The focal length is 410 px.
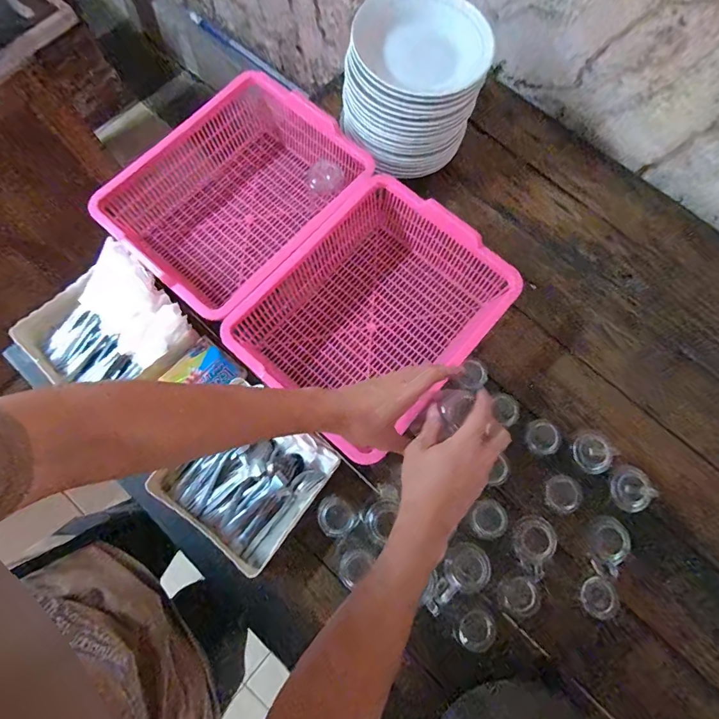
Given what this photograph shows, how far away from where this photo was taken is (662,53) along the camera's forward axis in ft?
2.31

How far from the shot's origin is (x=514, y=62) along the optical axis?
0.90 meters

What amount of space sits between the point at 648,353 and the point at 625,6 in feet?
1.91

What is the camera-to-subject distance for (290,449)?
1.980ft

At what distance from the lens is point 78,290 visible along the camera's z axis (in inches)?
26.51

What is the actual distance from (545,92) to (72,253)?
1.22 meters

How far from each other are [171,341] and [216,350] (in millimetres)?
69

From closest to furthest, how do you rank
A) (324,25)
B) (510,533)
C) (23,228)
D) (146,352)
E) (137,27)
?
(510,533) < (146,352) < (23,228) < (324,25) < (137,27)

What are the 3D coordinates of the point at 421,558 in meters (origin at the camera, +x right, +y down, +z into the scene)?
(0.059, 0.191, 0.395)

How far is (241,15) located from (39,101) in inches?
29.74

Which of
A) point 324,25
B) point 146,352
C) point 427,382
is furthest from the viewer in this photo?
point 324,25

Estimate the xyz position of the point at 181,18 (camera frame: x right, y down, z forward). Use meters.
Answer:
(-0.686, -1.316, 1.585)

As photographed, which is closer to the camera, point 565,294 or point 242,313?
point 242,313

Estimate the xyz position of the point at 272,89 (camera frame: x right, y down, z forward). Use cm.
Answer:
(-15.1, -46.6, 70.9)

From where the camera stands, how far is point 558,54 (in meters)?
0.83

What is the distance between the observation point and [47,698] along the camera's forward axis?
308 millimetres

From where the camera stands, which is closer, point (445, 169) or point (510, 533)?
point (510, 533)

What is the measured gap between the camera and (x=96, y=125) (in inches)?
64.19

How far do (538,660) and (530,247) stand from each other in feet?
2.20

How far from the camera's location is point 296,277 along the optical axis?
66.7 centimetres

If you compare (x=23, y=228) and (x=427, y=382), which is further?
(x=23, y=228)

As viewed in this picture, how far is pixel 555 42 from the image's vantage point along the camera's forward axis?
0.81 metres

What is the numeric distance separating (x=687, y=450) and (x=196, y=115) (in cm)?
102.7
